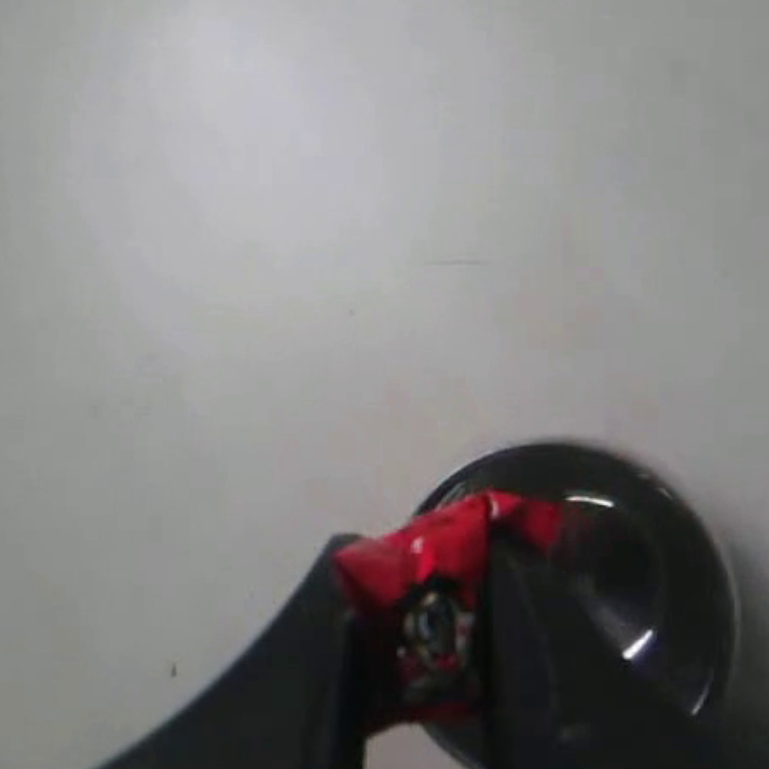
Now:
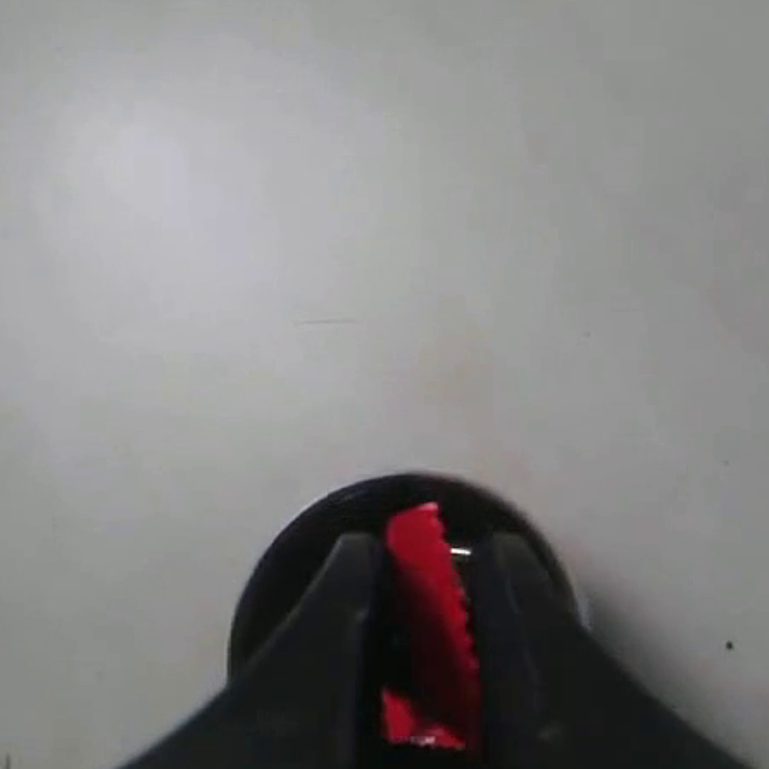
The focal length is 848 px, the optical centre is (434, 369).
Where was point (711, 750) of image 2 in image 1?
on the gripper
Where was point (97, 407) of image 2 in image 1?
[233, 358]
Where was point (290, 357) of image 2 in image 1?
[415, 307]
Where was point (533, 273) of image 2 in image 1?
[665, 214]
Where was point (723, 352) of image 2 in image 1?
out of view
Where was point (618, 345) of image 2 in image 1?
[757, 290]
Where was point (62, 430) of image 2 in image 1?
[202, 379]
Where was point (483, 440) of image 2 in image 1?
[613, 390]
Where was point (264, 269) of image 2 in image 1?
[386, 217]
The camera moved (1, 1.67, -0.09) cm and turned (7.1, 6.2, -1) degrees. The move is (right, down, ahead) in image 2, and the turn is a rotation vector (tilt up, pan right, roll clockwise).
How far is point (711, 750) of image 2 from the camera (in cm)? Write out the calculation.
Match in image 1: it moves with the camera, so can't triangulate
Estimated depth ≈ 6.9 cm
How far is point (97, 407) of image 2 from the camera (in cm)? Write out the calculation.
Match in image 1: (233, 358)
Lens distortion: small
Without the rotation = (233, 358) rotated by (-7.1, -6.2, 1) degrees = (131, 460)
Disparity in y = 460 - 407 = 53 px
Pixels from centre = 460 - 369 = 91 px
Depth = (focal length * move down - pixels from centre * move ahead) / disparity = (848 * 1.67 - 91 * (-0.09)) / 53 = (1416.16 - (-8.19)) / 53 = 1424.35 / 53 = 26.9 cm
